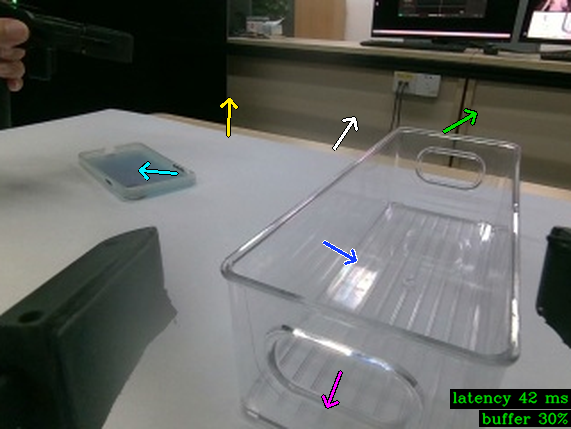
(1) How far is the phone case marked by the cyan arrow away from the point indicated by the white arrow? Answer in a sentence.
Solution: The straight-line distance between the phone case marked by the cyan arrow and the point indicated by the white arrow is 128.2 centimeters.
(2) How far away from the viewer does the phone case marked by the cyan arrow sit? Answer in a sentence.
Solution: The phone case marked by the cyan arrow sits 42.9 centimeters from the camera.
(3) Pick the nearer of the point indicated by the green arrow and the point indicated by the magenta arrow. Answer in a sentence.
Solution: Between the point indicated by the green arrow and the point indicated by the magenta arrow, the one more in the foreground is the point indicated by the magenta arrow.
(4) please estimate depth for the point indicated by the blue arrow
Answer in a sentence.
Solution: From the viewpoint of this photo, the point indicated by the blue arrow is 28.0 centimeters away.
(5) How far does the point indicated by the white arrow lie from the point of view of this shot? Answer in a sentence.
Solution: From the viewpoint of this photo, the point indicated by the white arrow is 158.2 centimeters away.
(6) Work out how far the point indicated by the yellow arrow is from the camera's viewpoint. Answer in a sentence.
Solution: The point indicated by the yellow arrow appears at a camera distance of 185.2 centimeters.
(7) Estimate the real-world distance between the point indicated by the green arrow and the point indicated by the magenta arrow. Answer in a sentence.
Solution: The segment joining the point indicated by the green arrow and the point indicated by the magenta arrow has a length of 147.6 centimeters.
